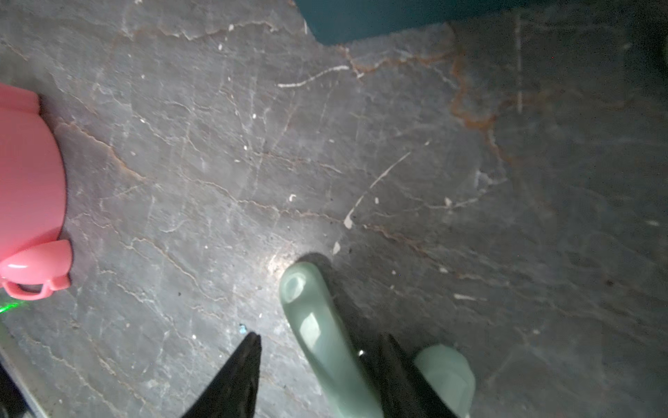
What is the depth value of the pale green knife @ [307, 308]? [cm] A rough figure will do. 10 centimetres.
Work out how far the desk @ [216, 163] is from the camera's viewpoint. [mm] 120 millimetres.
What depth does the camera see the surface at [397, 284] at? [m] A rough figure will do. 0.10 metres.
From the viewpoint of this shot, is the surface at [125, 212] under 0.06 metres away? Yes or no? No.
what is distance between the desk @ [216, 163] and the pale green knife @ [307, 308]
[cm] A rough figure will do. 8 centimetres.
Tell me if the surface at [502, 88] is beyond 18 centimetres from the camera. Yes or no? No.
